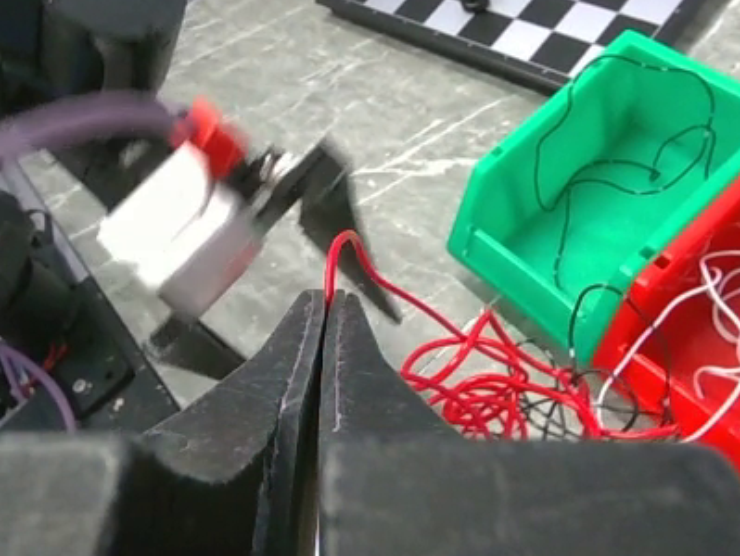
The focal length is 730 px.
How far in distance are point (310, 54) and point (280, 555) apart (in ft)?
2.128

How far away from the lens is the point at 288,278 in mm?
550

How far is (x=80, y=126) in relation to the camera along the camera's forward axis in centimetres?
30.6

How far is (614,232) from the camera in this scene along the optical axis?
484mm

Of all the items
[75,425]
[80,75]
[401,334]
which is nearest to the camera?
[80,75]

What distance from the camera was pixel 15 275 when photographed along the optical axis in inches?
19.89

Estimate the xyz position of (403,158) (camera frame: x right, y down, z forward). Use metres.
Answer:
(0.026, -0.095, 0.572)

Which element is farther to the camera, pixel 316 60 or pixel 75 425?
pixel 316 60

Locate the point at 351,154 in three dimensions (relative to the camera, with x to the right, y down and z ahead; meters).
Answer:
(-0.015, -0.101, 0.591)

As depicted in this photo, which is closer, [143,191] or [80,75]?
[143,191]

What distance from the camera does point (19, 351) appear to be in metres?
0.555

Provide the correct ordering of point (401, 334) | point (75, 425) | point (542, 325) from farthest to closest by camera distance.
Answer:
point (75, 425) > point (401, 334) > point (542, 325)

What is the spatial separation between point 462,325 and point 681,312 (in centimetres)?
13.4

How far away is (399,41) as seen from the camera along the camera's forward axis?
63.7 centimetres

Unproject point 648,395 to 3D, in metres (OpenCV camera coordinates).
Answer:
(0.148, 0.062, 0.396)

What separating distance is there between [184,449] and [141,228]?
19.1 cm

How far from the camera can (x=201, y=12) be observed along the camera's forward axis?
75.4 centimetres

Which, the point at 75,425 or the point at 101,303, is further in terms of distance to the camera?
the point at 101,303

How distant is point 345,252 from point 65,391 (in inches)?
12.14

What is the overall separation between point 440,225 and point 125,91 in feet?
0.942

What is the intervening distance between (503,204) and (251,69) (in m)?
0.324

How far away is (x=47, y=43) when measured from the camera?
0.883 feet

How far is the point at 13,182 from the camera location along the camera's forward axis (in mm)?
705
